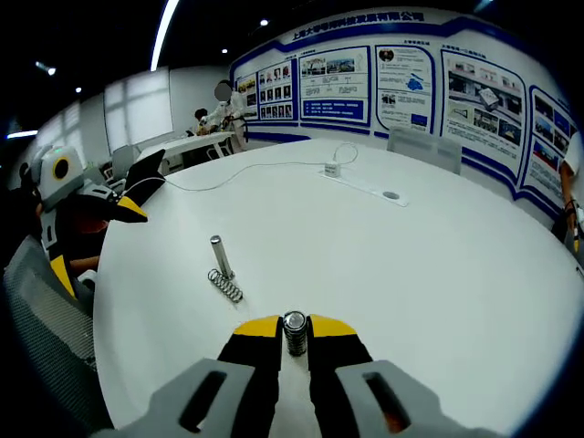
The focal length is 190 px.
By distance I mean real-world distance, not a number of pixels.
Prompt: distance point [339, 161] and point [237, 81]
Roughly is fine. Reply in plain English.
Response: I get 4.3 meters.

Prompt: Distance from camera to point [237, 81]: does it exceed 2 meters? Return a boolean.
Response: true

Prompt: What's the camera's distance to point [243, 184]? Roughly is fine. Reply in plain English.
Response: That's 0.5 meters.

